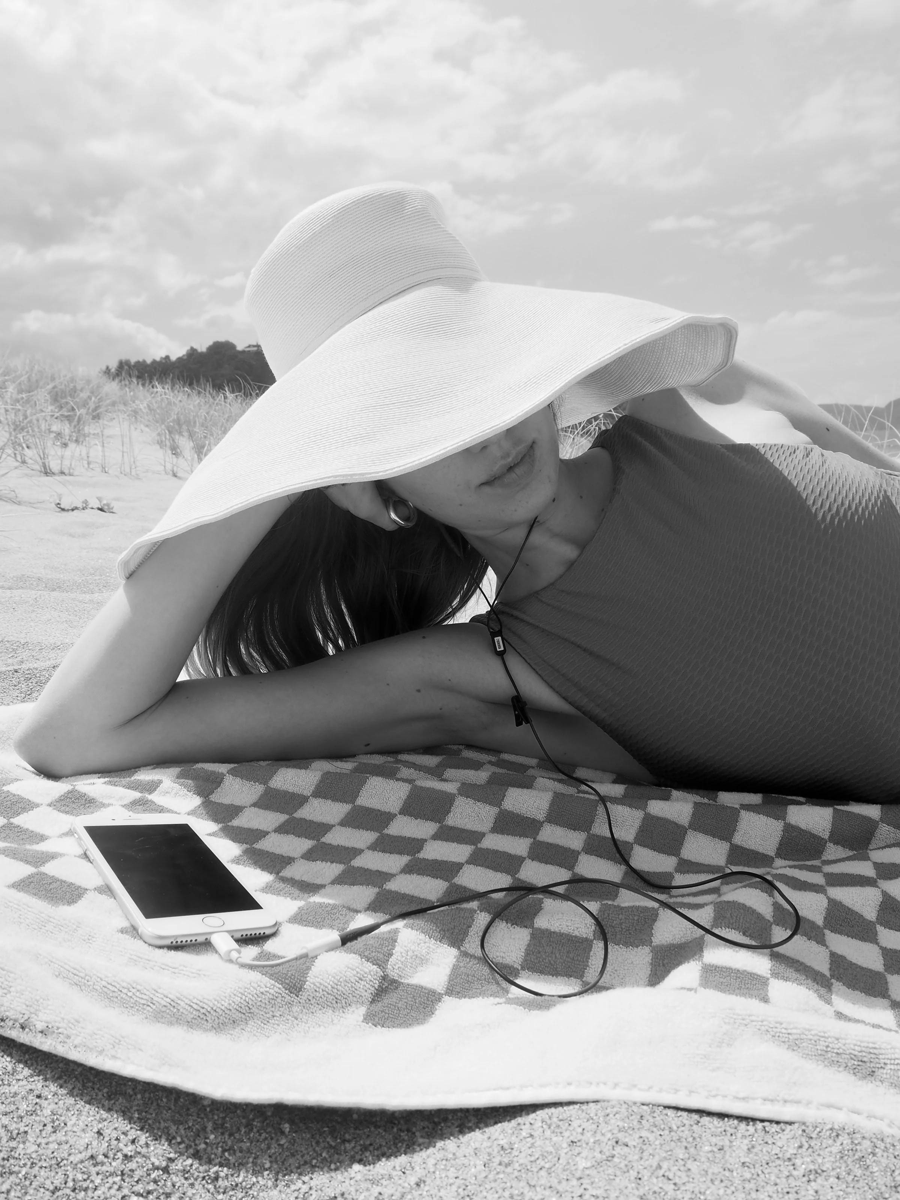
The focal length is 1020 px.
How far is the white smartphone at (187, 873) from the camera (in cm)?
55.7
